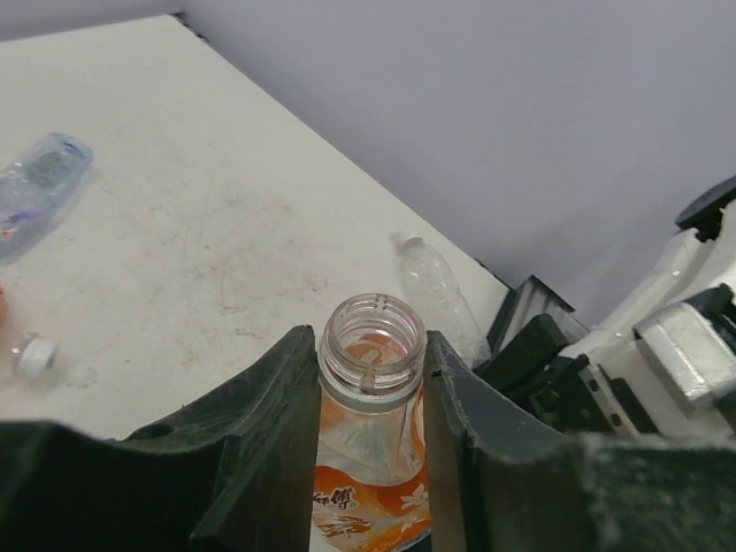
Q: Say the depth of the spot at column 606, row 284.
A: 76.6 centimetres.
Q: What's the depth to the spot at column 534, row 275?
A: 81.3 centimetres.
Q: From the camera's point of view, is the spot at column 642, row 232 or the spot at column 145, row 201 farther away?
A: The spot at column 642, row 232.
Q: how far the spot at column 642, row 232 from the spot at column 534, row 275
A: 17.6 centimetres.
